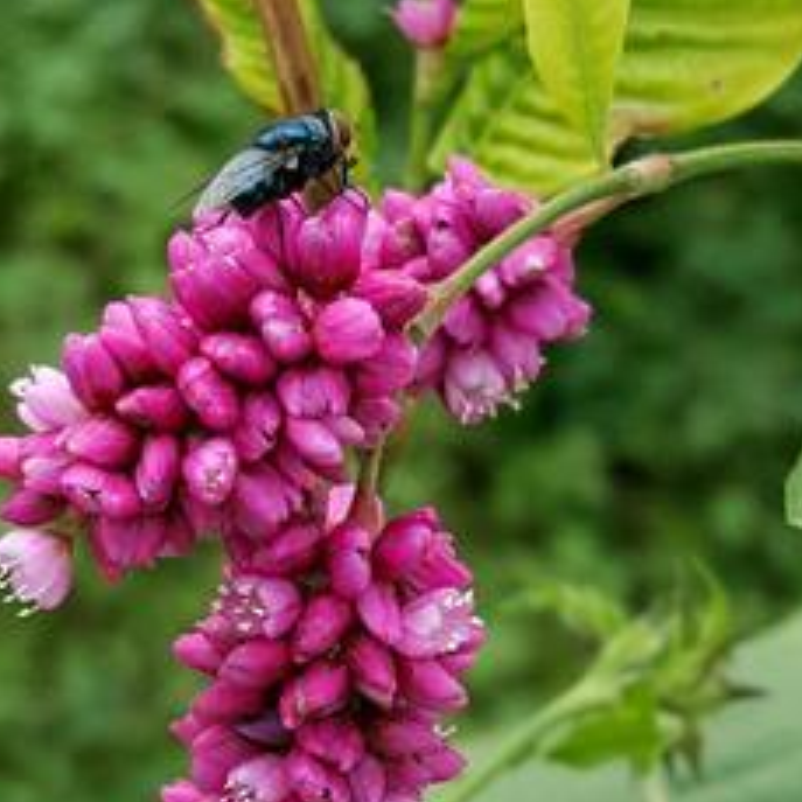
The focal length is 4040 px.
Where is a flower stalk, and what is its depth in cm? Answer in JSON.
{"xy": [621, 194], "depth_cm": 23.8}
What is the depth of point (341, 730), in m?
0.232
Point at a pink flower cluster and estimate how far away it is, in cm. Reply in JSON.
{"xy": [295, 555], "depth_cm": 22.9}
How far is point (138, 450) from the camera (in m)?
0.226
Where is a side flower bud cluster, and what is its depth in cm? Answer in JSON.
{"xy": [306, 761], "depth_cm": 23.2}
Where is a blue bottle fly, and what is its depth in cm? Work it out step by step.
Pixel: (281, 162)
Edge pixels: (197, 208), (351, 127)
Apparent size = sqrt((351 - 197)^2 + (208 - 127)^2) = 174 px
Real size: about 1.0 cm
Distance = focal length * real size / apparent size = 4040 * 1.0 / 174 = 23.2 cm
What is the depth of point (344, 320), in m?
0.224
